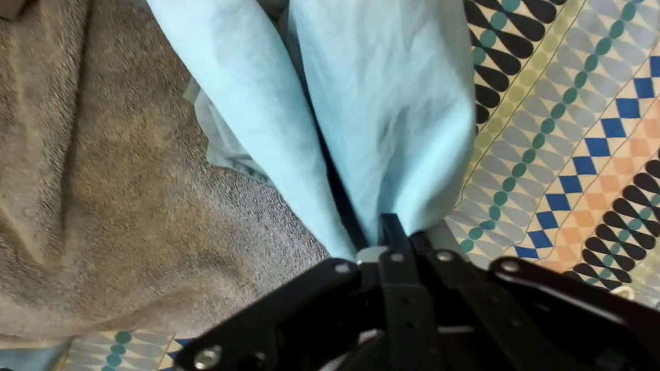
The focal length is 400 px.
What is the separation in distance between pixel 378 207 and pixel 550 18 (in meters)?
0.35

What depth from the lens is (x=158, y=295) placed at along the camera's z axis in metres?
0.39

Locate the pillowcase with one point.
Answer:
(380, 99)

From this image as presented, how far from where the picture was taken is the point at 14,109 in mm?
276

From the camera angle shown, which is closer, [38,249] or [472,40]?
[38,249]

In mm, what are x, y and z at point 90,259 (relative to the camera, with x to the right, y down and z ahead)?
(-212, 66, 351)

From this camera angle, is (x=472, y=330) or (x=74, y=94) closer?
(x=472, y=330)

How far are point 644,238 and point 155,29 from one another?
0.60 metres

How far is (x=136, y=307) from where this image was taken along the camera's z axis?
1.267 feet

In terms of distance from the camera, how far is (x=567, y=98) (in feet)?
1.42

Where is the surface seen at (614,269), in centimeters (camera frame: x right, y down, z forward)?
(37.4, 11.1, 52.4)

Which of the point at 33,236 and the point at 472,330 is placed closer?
the point at 472,330

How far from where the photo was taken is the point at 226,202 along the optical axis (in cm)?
34.7

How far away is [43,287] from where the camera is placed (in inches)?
13.59

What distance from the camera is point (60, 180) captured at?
1.016ft

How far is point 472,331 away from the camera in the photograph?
9.5cm

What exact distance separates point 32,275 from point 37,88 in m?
0.17

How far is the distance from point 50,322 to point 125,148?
18.6 centimetres

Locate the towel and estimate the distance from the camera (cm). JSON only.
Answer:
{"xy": [130, 180], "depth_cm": 33.8}
